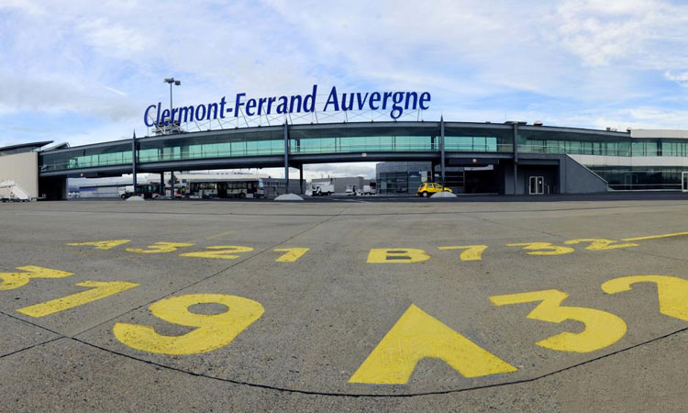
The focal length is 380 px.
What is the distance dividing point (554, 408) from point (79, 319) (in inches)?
170

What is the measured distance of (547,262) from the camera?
255 inches

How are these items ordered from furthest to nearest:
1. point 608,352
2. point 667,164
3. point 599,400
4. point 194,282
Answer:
point 667,164 > point 194,282 > point 608,352 > point 599,400

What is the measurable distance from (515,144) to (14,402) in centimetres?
4997

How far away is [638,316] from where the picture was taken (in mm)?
3869

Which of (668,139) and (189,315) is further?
(668,139)

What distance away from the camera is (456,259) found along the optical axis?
274 inches

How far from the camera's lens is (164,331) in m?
3.55

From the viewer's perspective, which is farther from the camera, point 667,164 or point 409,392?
point 667,164

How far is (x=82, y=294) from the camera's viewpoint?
479 centimetres

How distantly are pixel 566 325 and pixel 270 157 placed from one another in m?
45.0

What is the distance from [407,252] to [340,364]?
16.3 feet

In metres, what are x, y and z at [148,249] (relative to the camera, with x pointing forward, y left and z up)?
(8.27, 4.31, -0.94)

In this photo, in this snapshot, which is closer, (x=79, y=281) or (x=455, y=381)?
(x=455, y=381)

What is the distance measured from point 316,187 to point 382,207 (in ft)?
180

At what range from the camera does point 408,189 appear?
79938mm

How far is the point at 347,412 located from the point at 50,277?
5552mm

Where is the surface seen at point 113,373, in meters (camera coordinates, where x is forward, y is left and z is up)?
(2.80, 1.72, -1.24)

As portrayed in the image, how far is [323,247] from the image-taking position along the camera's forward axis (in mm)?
8477

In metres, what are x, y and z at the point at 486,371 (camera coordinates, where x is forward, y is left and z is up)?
(2.81, -1.07, -1.23)

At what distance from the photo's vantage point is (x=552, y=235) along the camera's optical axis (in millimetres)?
9867

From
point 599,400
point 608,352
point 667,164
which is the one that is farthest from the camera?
point 667,164

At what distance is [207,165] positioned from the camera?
168ft
